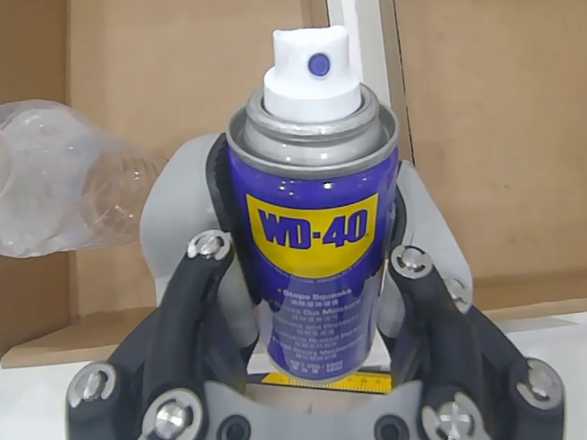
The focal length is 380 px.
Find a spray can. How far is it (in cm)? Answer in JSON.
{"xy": [310, 175], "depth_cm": 8.8}
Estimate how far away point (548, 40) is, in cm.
30.9
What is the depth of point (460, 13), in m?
0.310
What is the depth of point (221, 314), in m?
0.092
